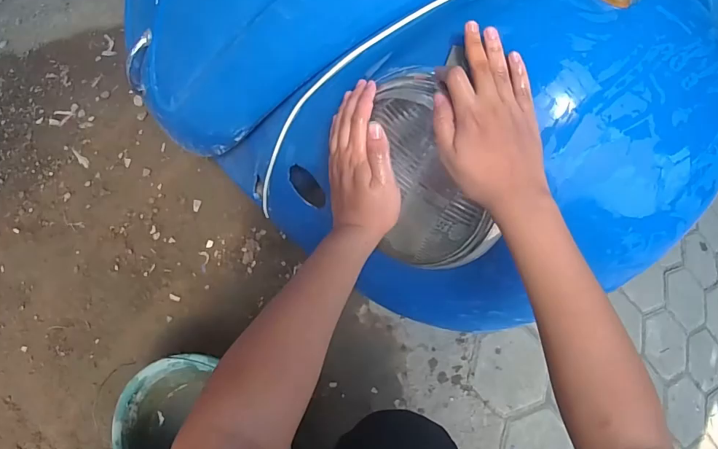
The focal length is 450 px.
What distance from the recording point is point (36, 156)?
3.333 feet

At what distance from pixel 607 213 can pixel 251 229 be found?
2.591 ft

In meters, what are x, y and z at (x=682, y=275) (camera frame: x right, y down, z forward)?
(1.024, 0.129, 1.145)

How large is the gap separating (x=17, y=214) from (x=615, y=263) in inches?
50.69

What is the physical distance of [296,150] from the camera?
63.8 cm

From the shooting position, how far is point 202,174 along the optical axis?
1.071 meters

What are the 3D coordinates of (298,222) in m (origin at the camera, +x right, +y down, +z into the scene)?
(-0.098, -0.004, 0.726)

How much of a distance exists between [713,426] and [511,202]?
4.079 ft

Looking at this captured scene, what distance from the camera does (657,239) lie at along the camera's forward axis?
1.500 ft

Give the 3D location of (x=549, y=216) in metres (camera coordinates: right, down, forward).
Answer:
(0.165, -0.010, 0.367)

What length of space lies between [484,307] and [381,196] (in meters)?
0.242

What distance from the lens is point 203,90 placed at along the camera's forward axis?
0.621 meters

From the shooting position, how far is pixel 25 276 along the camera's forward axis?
0.867 meters

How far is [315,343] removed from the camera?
14.95 inches

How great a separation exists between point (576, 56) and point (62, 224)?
3.657 ft

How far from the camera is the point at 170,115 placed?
0.695 meters

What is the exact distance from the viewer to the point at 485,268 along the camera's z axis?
53.5 cm
